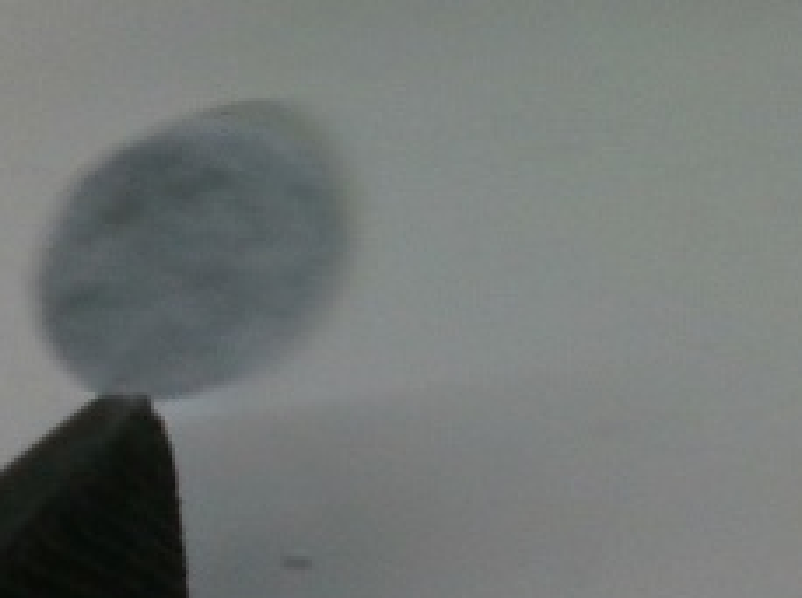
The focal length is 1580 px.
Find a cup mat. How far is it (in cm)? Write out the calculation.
Position in the image: (187, 246)
Edge pixels: (36, 310), (353, 197)
Apparent span = √((353 − 36)² + (310 − 197)²) = 337 px
Real span ≈ 9.7 cm
Distance = focal length × real span / apparent span = 1580 × 9.7 / 337 = 45.5 cm
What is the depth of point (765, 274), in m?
0.409
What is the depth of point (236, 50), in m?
0.497
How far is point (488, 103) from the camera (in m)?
0.460
